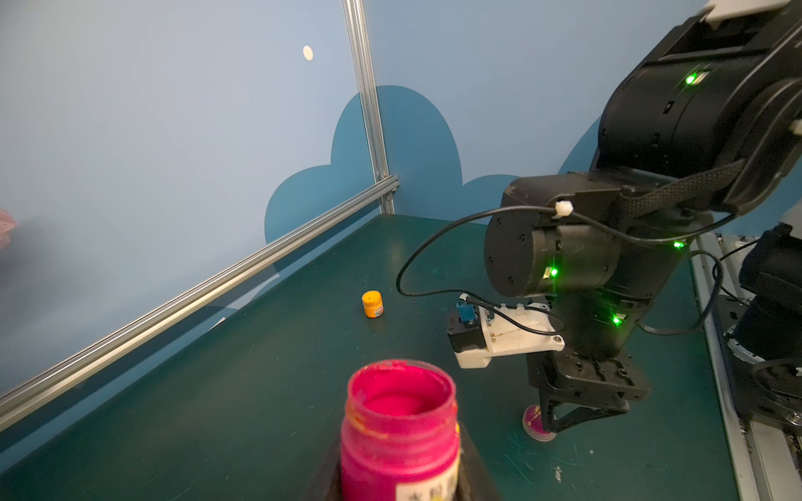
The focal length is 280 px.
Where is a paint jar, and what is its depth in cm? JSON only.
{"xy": [385, 470], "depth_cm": 6.1}
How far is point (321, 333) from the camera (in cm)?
46.5
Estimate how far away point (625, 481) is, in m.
0.256
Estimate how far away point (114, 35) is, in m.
0.381
